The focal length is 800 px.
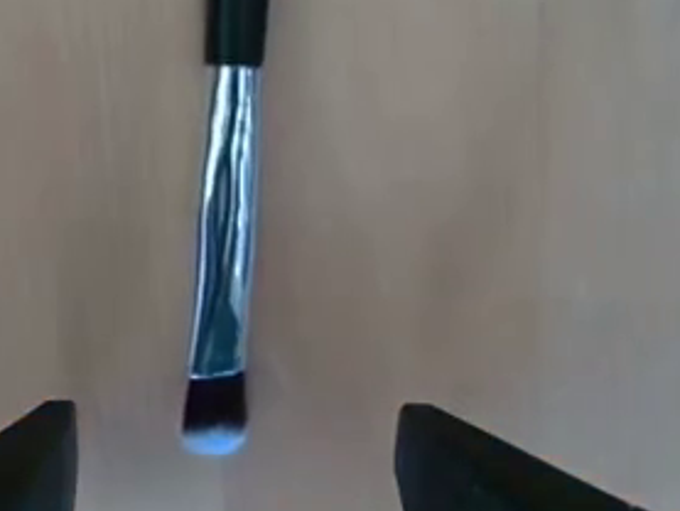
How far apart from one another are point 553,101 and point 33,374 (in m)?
0.081

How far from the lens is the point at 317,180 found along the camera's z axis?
0.112m

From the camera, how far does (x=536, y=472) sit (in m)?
0.088

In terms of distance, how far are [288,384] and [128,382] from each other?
0.076 feet

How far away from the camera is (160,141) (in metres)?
0.105

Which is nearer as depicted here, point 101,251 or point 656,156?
point 101,251

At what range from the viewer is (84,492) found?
0.359ft

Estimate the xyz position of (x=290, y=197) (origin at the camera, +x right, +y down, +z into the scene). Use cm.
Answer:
(-0.7, -0.8, 11.1)

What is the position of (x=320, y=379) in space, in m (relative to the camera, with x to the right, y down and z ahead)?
(-0.003, 0.018, 0.117)

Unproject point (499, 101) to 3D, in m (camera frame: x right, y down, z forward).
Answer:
(0.021, -0.021, 0.117)

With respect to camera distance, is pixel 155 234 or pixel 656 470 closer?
pixel 155 234

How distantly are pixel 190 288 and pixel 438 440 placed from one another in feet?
0.126

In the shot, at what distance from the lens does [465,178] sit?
11.8 cm

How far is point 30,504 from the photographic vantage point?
2.92 inches

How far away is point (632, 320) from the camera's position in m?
0.129

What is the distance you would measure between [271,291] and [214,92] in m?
0.028

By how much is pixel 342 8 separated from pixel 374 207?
0.027 metres

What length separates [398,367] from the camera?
0.393ft

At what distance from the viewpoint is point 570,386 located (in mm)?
128

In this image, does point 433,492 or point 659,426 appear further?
point 659,426

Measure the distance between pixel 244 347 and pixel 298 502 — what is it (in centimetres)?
2.6
